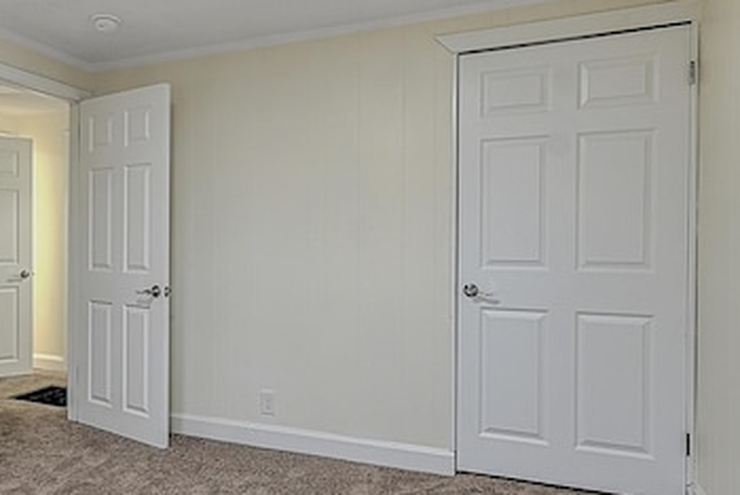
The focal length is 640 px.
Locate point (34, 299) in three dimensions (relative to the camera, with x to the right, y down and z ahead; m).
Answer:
(-2.99, 0.46, 5.31)

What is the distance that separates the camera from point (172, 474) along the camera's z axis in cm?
297

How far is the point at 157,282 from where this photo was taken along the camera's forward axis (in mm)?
3329

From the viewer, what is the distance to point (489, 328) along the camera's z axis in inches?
124

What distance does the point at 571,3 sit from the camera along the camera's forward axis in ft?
9.83

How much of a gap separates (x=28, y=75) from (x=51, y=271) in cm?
255

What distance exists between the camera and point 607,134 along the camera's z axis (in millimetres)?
2968

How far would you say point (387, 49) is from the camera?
10.6 feet

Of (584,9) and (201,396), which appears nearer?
(584,9)

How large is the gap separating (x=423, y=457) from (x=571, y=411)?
28.4 inches

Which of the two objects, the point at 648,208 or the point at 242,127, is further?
the point at 242,127

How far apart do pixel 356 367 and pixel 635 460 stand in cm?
129

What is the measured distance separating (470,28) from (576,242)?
1.11 m

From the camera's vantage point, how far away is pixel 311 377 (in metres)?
3.41

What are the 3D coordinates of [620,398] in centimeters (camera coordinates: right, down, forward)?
(107, 66, 299)

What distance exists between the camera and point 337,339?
337 cm

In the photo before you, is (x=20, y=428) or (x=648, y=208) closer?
(x=648, y=208)

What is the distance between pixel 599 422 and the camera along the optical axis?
9.90 ft

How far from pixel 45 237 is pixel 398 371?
12.3ft

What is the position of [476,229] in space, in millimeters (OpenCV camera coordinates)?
(488, -86, 3147)

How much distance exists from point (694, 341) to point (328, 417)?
1.70m
